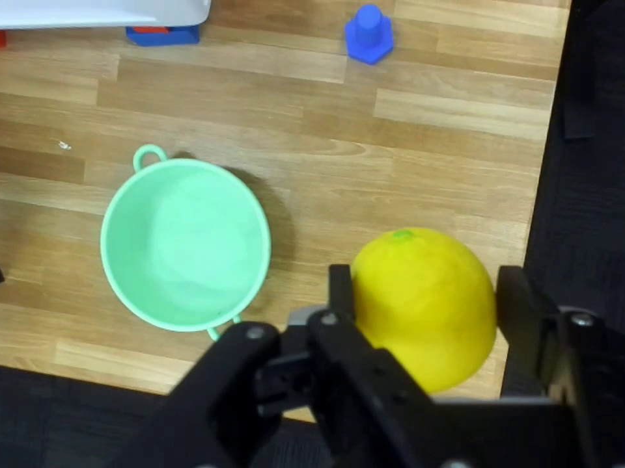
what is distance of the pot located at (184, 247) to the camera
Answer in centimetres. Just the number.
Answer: 48.8
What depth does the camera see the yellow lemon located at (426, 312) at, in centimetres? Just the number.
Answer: 15.0
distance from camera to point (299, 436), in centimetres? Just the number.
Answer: 128.6
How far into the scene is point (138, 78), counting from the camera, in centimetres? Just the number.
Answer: 49.0
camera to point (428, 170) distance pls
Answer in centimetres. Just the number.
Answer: 45.5
